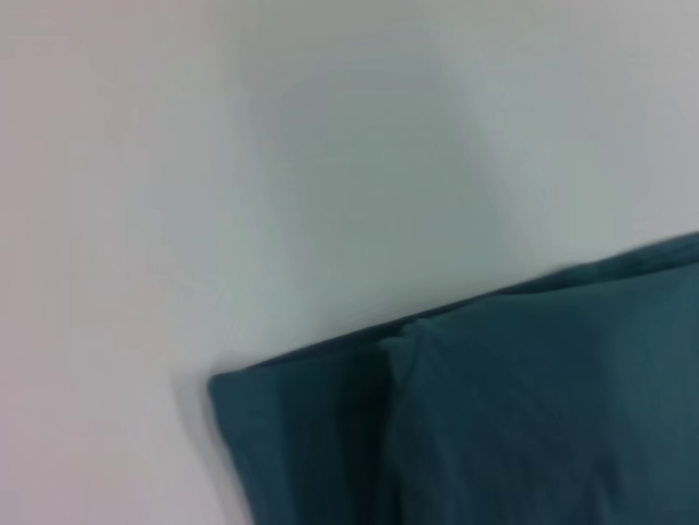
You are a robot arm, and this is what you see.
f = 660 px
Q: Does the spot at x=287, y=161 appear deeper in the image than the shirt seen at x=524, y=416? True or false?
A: true
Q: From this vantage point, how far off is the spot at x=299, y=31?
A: roughly 30.4 centimeters
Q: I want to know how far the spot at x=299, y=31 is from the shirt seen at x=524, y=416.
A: roughly 19.3 centimeters
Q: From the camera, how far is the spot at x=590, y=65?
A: roughly 37.6 centimeters
